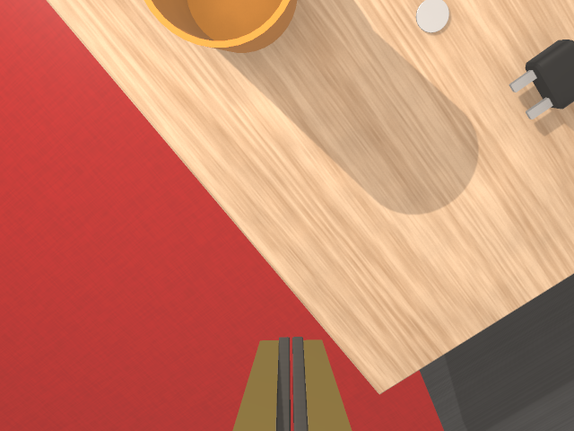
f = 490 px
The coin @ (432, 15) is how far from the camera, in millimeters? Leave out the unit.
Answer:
319
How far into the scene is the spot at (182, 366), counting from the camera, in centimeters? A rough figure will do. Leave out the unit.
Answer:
116
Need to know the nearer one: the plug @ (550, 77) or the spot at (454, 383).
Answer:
plug @ (550, 77)
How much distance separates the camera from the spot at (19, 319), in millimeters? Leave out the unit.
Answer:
1128
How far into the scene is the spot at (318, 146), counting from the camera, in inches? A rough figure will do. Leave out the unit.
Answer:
14
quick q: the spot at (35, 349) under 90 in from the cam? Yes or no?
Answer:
Yes.
